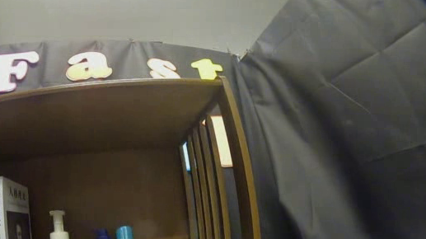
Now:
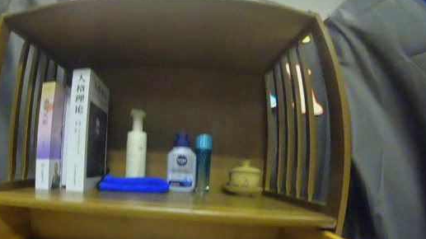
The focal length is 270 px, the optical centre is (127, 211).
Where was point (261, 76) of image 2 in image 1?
[176, 147]
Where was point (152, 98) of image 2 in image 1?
[71, 188]
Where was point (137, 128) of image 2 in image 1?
[58, 228]
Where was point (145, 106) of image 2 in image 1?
[65, 200]
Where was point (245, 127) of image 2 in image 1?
[165, 202]
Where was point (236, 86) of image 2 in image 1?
[151, 163]
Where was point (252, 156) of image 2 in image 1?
[175, 232]
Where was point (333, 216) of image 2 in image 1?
out of view
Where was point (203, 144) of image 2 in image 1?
[123, 236]
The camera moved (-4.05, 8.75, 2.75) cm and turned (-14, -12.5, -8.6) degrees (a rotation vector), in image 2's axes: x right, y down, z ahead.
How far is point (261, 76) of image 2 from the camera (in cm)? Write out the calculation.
Same point in image 1: (176, 147)
Lens distortion: too large to triangulate
Depth by eye ≈ 57.0 cm
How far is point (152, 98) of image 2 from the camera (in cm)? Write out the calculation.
Same point in image 1: (71, 188)
Lens distortion: too large to triangulate
Depth by eye ≈ 63.5 cm
